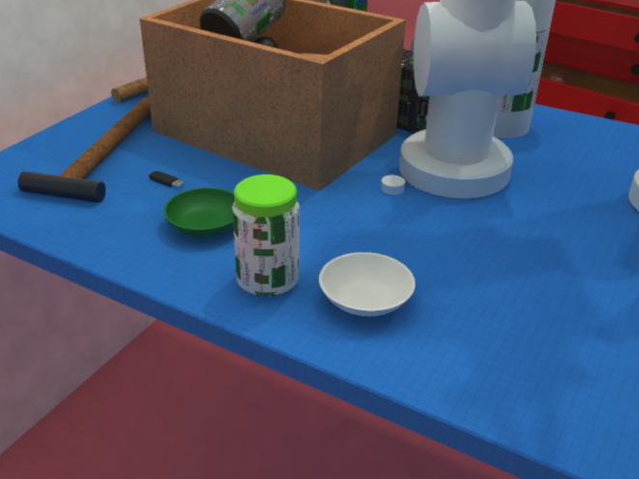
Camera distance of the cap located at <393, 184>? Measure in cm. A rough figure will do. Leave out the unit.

92

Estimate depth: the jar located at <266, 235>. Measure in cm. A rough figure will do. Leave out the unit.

70

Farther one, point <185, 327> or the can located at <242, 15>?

can located at <242, 15>

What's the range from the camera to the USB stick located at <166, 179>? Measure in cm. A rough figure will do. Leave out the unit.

93

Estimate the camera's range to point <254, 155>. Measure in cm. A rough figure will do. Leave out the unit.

97

